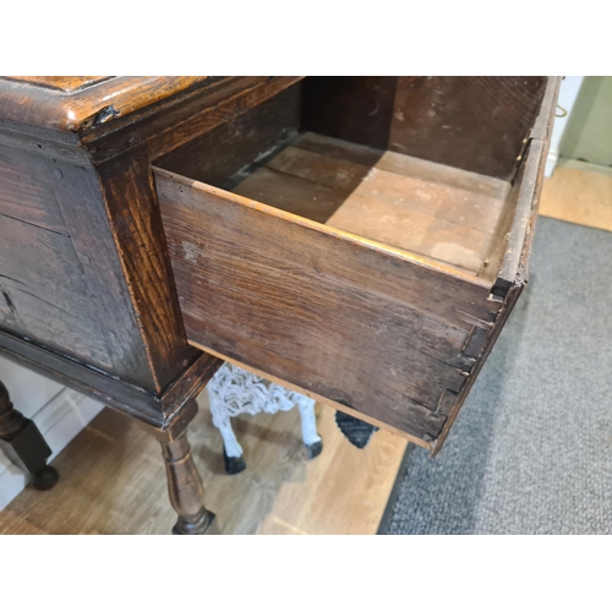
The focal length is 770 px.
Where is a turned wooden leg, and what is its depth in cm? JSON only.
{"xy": [185, 479], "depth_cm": 107.2}
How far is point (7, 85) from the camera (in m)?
0.729
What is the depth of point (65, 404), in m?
1.524
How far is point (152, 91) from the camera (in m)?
0.743
